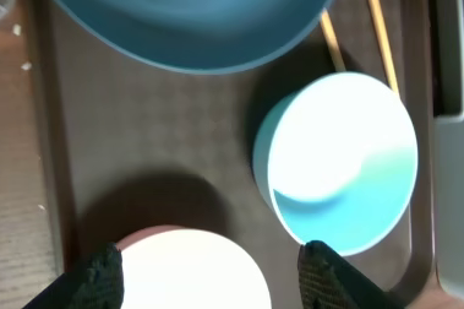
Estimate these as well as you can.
Teleop check — nudging the hand 10 centimeters forward, would it still be short of the brown serving tray located at [148, 128]? (yes/no)
Yes.
How far do I need to slide sideways to line up with the brown serving tray located at [148, 128], in cm? Round it. Count right as positive.
-4
